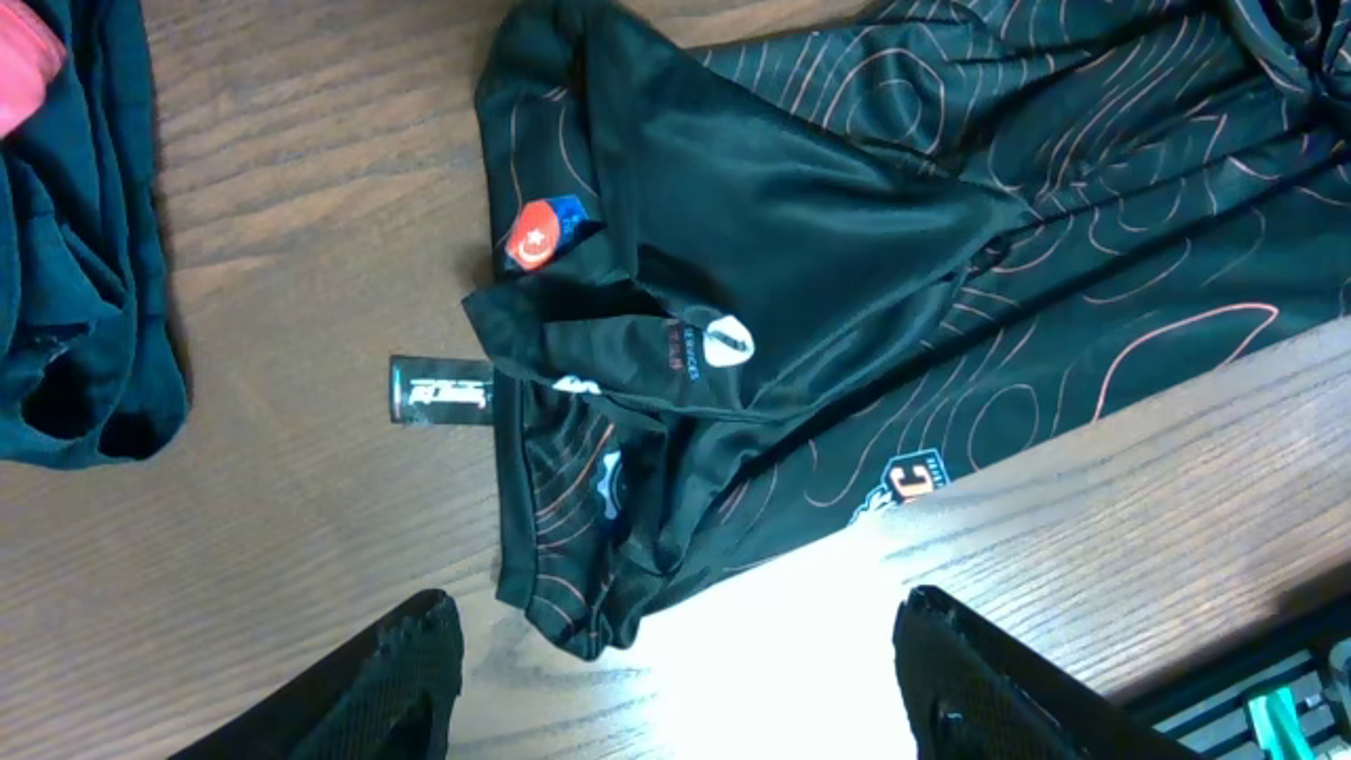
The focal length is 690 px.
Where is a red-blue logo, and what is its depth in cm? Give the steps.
Location: (545, 235)
Opposite edges: (505, 255), (581, 203)
Apparent size = √((581 − 505)² + (255 − 203)²) = 92 px
Physical size ≈ 3.9 cm
Distance from the camera = focal length × physical size ÷ apparent size = 690 × 3.9 ÷ 92 = 29.2 cm
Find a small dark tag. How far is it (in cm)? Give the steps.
Location: (440, 391)
Opposite edges: (389, 390), (492, 390)
Apparent size = 492 − 389 = 103 px
Physical size ≈ 4.6 cm
Distance from the camera = focal length × physical size ÷ apparent size = 690 × 4.6 ÷ 103 = 30.8 cm
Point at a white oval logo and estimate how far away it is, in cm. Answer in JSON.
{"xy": [722, 340], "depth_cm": 27.1}
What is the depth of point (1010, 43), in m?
0.315
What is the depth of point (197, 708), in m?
0.321
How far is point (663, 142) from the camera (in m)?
0.289
